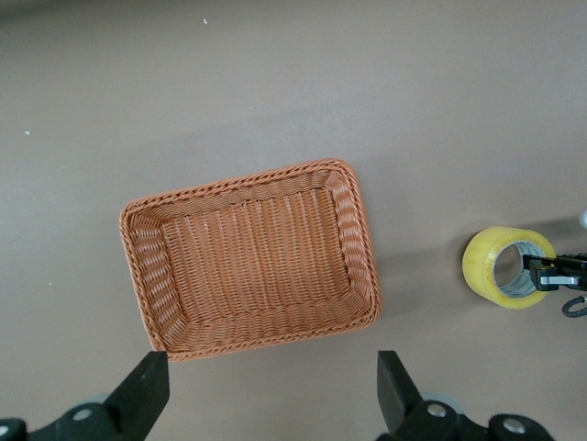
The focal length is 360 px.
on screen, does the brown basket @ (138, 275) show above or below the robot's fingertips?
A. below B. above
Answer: B
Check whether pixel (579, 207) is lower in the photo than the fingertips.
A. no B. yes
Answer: A
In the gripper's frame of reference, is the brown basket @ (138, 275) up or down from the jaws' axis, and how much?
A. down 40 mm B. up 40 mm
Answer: A
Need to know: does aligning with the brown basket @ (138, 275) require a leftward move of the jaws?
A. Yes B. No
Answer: A
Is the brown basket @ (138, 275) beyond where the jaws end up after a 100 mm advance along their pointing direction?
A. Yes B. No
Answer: A
